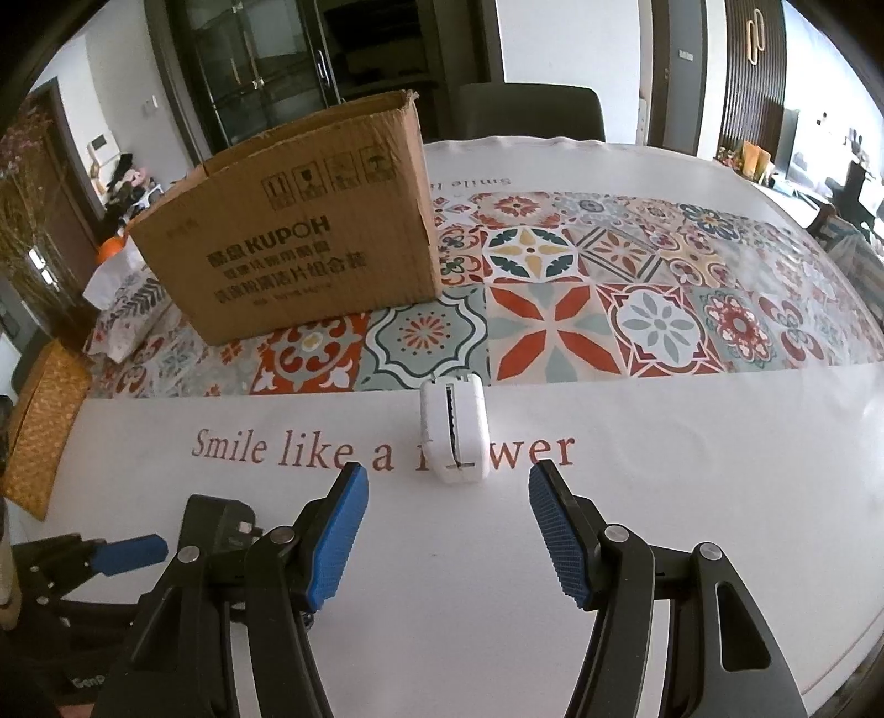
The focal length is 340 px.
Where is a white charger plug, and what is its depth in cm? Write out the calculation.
Location: (454, 431)
Edges: (420, 429), (488, 426)
Span in pixels = √((488 - 420)² + (429 - 426)²) = 68 px
Physical span ≈ 3.0 cm
Distance from the camera = focal length · physical span / span in pixels = 340 · 3.0 / 68 = 15.0 cm
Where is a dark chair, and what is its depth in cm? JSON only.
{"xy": [531, 114], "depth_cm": 61.4}
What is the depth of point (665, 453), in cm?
16.8
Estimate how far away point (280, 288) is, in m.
0.23
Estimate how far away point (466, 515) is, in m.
0.17
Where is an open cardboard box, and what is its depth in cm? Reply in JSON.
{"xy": [299, 221], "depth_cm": 18.9}
